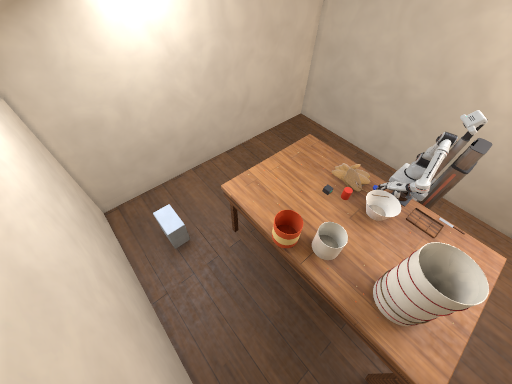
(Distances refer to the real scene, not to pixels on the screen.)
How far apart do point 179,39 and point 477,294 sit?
263.1 centimetres

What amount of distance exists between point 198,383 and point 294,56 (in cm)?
362.5

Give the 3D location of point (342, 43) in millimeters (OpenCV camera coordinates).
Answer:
(1089, -1870, 2871)

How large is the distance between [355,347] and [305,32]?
347.4 centimetres

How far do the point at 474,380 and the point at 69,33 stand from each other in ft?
12.627

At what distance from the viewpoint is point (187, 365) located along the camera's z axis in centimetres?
174.1

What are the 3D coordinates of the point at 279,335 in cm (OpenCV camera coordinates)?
(19.4, 118.4, 188.1)

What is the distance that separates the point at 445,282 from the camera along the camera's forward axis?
1.199 metres

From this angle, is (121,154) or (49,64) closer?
(49,64)

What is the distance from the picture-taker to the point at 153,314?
1846mm

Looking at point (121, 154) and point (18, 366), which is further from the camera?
point (121, 154)

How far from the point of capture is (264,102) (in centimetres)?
321.0

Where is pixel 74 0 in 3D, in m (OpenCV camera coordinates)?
(-1.164, -1.228, 1.462)

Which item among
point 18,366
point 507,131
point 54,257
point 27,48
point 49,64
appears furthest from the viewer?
point 507,131

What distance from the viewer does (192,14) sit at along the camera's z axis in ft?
6.401

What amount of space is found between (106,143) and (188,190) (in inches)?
38.98

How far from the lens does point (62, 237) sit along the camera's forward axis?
1.044 m

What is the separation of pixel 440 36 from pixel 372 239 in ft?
6.867

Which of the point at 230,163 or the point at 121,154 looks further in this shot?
the point at 230,163

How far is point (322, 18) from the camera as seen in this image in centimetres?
290.7

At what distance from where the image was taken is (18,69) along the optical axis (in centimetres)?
148.4

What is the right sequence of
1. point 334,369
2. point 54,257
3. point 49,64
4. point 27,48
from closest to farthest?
point 54,257 < point 27,48 < point 49,64 < point 334,369

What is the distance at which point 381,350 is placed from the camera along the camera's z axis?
1.229 meters
